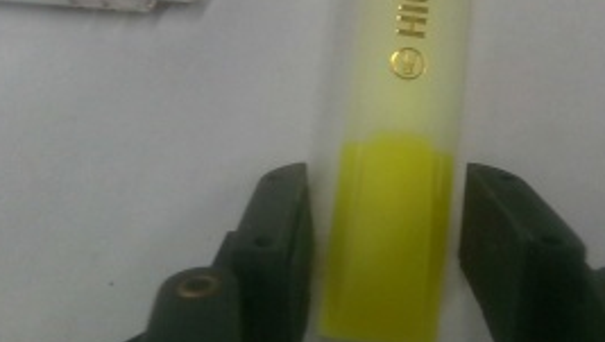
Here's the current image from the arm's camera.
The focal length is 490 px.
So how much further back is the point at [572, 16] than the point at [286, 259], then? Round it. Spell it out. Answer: Five centimetres.
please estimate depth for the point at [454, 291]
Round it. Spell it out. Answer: Eleven centimetres.
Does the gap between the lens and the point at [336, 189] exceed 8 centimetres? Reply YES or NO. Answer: YES.
